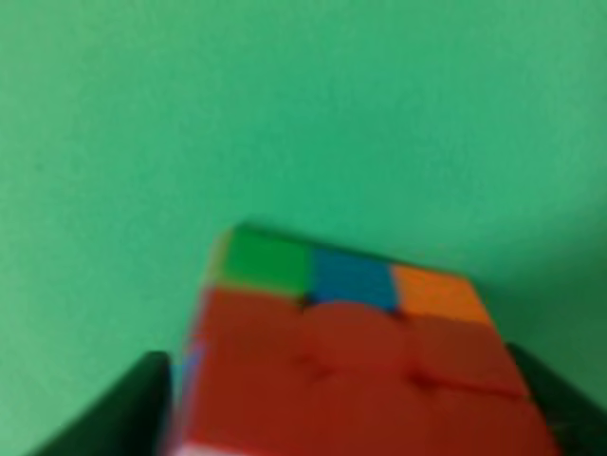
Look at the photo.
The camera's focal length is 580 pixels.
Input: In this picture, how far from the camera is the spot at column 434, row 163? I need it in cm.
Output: 11.5 cm
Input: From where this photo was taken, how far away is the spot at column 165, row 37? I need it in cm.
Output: 10.5 cm
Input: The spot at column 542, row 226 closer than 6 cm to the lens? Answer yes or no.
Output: No
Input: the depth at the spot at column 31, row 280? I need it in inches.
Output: 4.9 in
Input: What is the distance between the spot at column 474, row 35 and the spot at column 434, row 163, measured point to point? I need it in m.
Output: 0.025 m
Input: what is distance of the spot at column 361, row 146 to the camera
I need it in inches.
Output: 4.5 in
